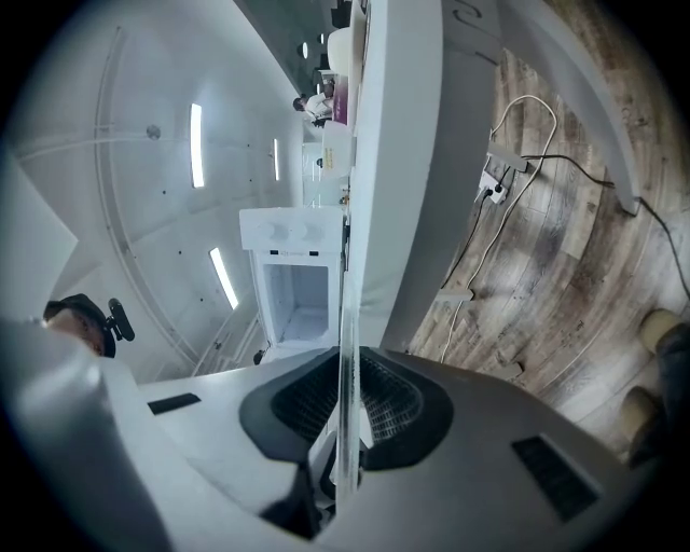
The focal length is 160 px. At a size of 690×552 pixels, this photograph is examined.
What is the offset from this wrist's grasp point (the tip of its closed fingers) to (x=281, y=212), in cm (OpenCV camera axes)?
(-13.3, -17.6, 21.4)

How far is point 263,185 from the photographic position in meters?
4.539

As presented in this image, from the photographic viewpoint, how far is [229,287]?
2675mm

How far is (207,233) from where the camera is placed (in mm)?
2740

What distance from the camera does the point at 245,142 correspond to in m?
3.236

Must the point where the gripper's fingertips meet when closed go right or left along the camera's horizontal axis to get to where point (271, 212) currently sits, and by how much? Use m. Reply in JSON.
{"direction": "left", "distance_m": 0.158}

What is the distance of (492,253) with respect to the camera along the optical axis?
0.659m

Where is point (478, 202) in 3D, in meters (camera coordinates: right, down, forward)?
(0.732, -0.387, 0.728)

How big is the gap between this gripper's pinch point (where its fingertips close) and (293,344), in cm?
46.6

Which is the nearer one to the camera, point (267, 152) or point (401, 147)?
point (401, 147)

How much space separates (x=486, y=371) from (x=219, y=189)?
487.4 cm

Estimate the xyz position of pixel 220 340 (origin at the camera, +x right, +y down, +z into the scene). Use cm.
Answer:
(-257.8, 140.4, 264.8)

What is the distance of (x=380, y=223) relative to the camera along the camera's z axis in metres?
0.070

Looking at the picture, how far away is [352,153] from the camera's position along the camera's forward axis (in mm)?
217

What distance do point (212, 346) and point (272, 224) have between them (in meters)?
3.583

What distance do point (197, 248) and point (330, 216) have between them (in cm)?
364.9

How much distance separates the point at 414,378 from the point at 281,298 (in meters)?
0.598

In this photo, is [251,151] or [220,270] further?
[251,151]

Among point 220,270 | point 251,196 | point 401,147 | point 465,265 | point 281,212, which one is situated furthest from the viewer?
point 251,196

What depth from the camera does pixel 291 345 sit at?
49.1 cm

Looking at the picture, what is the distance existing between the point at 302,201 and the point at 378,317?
19.163 ft

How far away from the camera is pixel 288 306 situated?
634mm

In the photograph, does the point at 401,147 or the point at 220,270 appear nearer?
the point at 401,147

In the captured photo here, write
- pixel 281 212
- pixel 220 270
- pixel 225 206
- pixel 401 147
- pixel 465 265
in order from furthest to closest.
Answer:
pixel 225 206 → pixel 220 270 → pixel 465 265 → pixel 281 212 → pixel 401 147

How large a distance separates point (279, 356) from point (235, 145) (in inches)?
192.29

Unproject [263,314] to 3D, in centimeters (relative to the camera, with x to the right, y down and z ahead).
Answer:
(-25.3, 13.1, 44.8)

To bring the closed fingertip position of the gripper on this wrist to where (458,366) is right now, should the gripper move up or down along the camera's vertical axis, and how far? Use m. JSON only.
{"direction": "down", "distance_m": 0.550}
